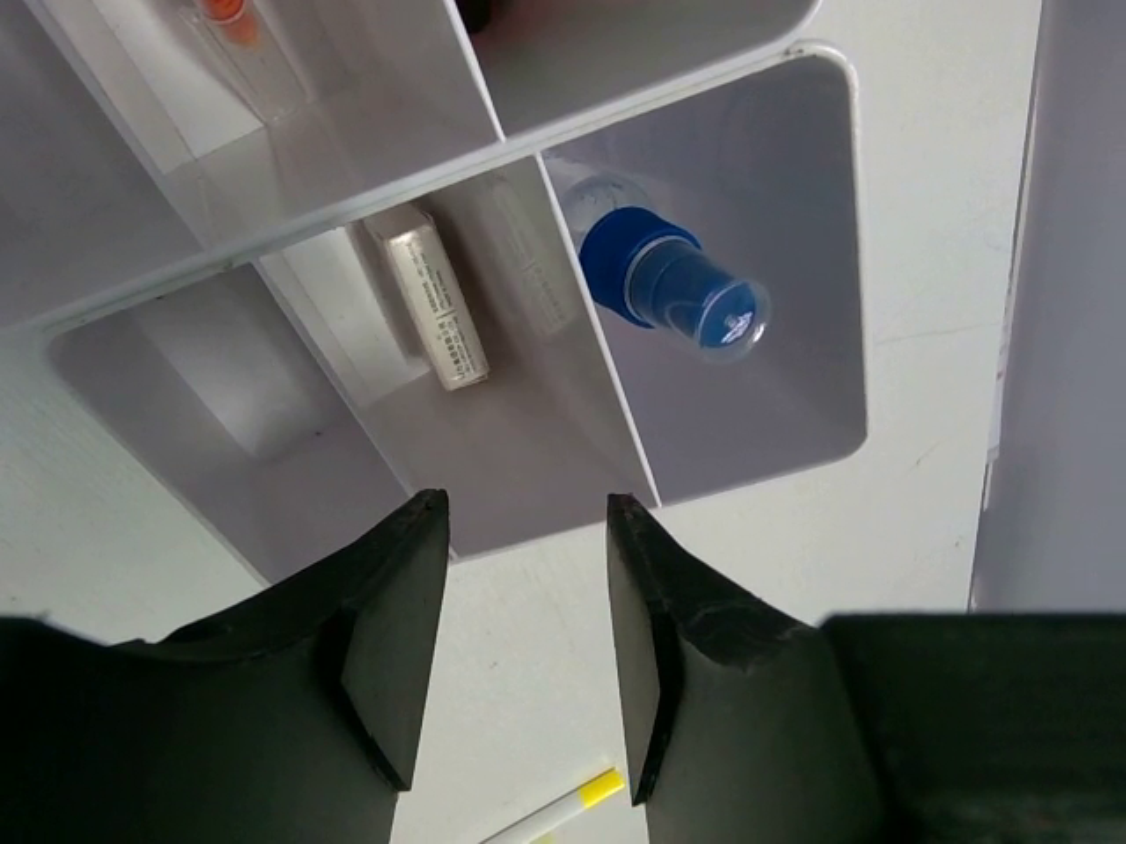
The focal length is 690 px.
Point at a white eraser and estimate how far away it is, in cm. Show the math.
Pixel: (431, 326)
Opposite edges: (406, 308), (457, 284)
Span in pixels = sqrt((457 - 406)**2 + (308 - 284)**2) = 56 px
Actual span ~ 1.7 cm
Distance from the camera = focal length * actual span / span in pixels = 690 * 1.7 / 56 = 20.9 cm
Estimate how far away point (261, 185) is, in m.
0.14
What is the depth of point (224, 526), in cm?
17.8
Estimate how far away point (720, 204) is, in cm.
15.0
